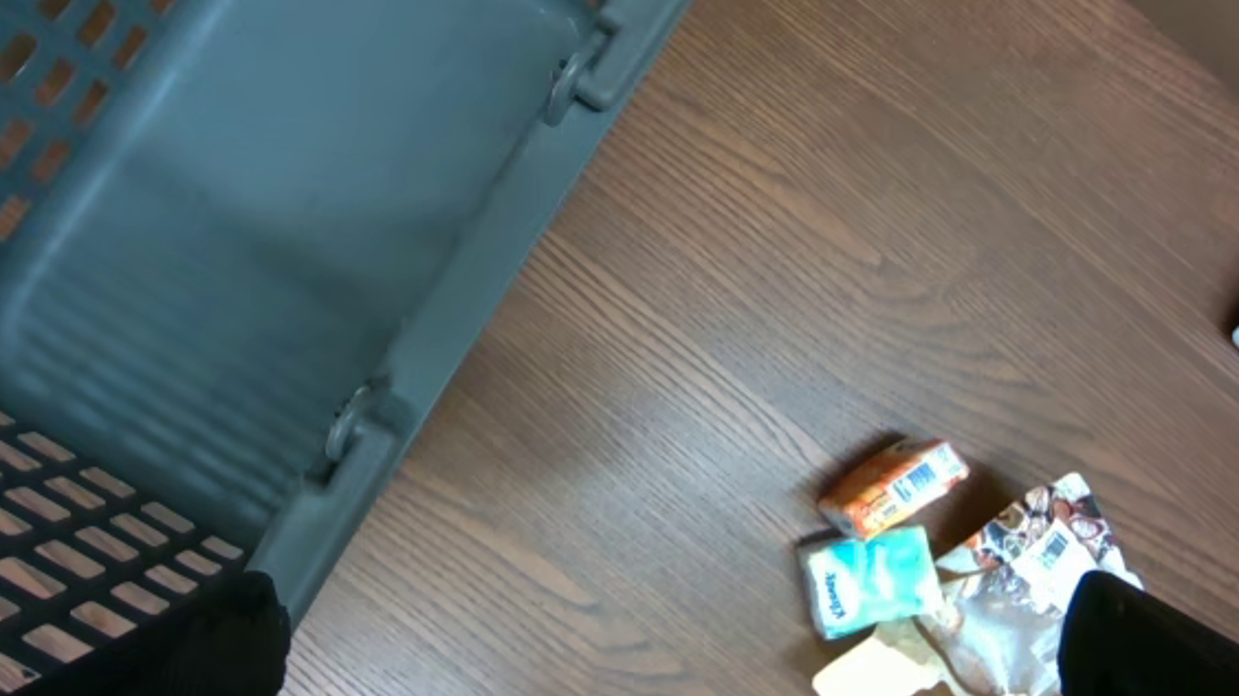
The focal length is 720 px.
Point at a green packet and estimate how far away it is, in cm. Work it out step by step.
Pixel: (870, 578)
Edges: (809, 595), (933, 562)
Span in pixels = sqrt((933 - 809)^2 + (595 - 562)^2) = 128 px
Real span ≈ 7.7 cm
Distance = focal length * real span / span in pixels = 720 * 7.7 / 128 = 43.3 cm
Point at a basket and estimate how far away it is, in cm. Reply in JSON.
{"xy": [265, 153], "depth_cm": 40.7}
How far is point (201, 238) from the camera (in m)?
0.40
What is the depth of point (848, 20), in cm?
47.1
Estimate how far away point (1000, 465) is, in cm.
46.6
